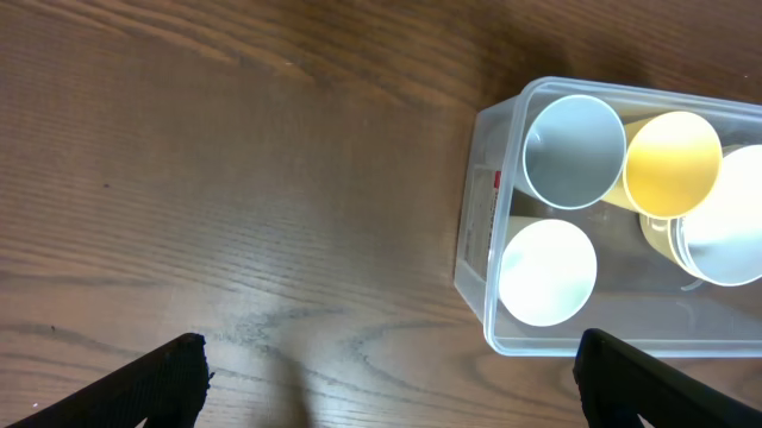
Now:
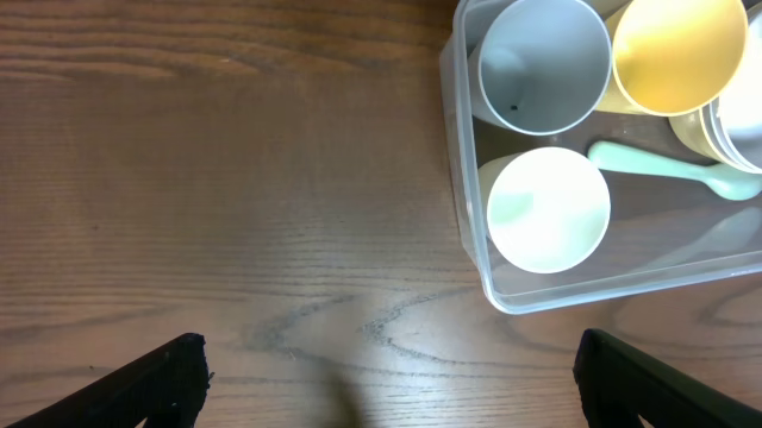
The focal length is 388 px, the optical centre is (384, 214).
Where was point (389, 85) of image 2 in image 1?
[427, 127]
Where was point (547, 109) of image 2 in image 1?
[558, 186]
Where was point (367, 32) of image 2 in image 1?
[420, 77]
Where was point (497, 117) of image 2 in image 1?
[528, 183]
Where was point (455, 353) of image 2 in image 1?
[421, 381]
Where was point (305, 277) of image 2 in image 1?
[303, 282]
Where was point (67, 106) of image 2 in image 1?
[117, 60]
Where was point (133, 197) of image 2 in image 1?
[157, 166]
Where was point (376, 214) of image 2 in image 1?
[385, 238]
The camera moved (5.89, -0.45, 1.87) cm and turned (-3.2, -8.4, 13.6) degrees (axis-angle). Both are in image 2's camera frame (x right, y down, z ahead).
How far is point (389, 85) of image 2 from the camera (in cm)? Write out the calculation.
Match in image 1: (427, 127)
Lens distortion: small
Without the rotation = (427, 127) rotated by (3.2, 8.4, -13.6) degrees = (461, 87)
Disparity in x = 461 − 389 = 72 px
Pixels from centre = 461 − 384 = 77 px
Depth = (focal length × move right − pixels from centre × move ahead) ÷ disparity = (388 × 5.89 − 77 × 1.87) ÷ 72 = (2285.32 − 143.99) ÷ 72 = 2141.33 ÷ 72 = 29.7 cm
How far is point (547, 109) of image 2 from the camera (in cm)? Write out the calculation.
Match in image 1: (558, 186)
Lens distortion: small
Without the rotation = (558, 186) rotated by (3.2, 8.4, -13.6) degrees = (617, 110)
Disparity in x = 617 − 547 = 70 px
Pixels from centre = 617 − 384 = 233 px
Depth = (focal length × move right − pixels from centre × move ahead) ÷ disparity = (388 × 5.89 − 233 × 1.87) ÷ 70 = (2285.32 − 435.71) ÷ 70 = 1849.61 ÷ 70 = 26.4 cm
